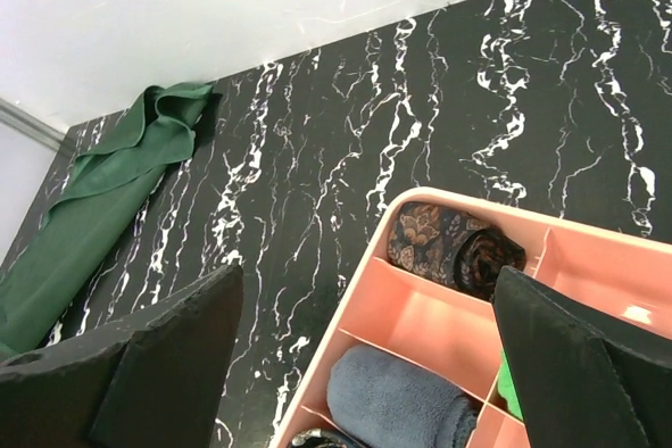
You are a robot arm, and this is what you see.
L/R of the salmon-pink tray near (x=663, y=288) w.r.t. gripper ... right
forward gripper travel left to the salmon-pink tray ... 7 cm
